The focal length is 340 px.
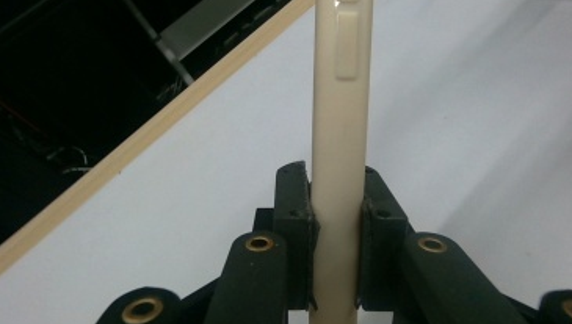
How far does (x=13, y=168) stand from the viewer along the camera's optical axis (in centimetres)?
113.2

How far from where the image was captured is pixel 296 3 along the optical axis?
458 millimetres

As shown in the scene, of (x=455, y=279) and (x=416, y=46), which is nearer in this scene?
(x=455, y=279)

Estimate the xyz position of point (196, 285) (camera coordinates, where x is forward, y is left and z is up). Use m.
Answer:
(0.242, 0.064, -0.089)

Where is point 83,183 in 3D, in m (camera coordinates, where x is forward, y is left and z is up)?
(0.403, 0.237, -0.026)

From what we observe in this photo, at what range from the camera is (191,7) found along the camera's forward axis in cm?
172.8

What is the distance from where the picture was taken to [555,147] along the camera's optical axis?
0.635 feet

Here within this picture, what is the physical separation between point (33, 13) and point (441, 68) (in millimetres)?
1043

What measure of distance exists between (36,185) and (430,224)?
1.377 metres

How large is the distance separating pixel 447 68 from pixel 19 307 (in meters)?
0.430

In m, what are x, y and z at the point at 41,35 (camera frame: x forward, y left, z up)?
(1.113, 0.784, 0.407)

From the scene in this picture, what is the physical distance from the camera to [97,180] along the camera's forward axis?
394mm

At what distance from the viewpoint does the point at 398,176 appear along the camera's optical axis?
22.7 centimetres

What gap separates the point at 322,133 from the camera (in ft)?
0.262

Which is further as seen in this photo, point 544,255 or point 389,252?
point 544,255

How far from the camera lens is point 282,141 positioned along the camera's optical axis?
11.76 inches

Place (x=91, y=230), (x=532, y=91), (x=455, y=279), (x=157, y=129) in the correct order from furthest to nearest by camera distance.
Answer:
1. (x=157, y=129)
2. (x=91, y=230)
3. (x=532, y=91)
4. (x=455, y=279)

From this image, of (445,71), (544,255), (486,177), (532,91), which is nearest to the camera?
(544,255)

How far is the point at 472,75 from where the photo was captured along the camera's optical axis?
254 mm

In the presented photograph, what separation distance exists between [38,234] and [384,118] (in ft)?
1.266

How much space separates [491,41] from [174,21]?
1.704 metres

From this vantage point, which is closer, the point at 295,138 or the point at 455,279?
the point at 455,279

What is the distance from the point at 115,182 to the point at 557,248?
1.264 ft
